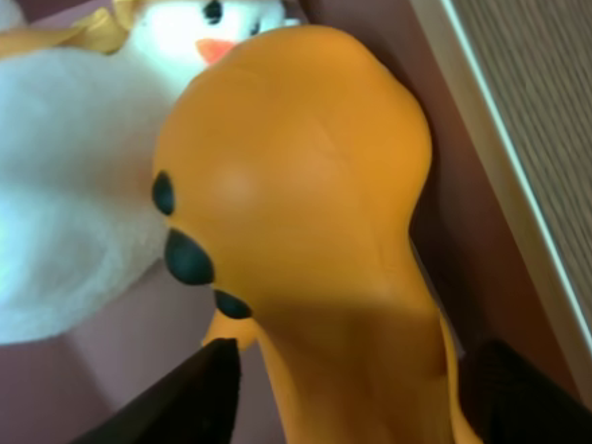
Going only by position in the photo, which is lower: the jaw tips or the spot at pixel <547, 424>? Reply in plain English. The spot at pixel <547, 424> is lower in the photo.
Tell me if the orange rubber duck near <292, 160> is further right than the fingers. No
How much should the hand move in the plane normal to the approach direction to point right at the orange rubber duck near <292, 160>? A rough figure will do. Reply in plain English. Aligning the claw with the orange rubber duck near <292, 160> in the gripper's frame takes 1 centimeter left and 4 centimeters up.
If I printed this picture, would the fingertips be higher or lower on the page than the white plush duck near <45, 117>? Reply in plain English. In the picture, the fingertips appear lower than the white plush duck near <45, 117>.
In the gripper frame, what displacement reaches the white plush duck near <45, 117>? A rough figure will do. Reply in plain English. The TCP reaches the white plush duck near <45, 117> after a tool-frame translation of 6 centimeters left, 5 centimeters up and 2 centimeters forward.
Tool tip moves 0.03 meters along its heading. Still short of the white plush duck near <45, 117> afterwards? No
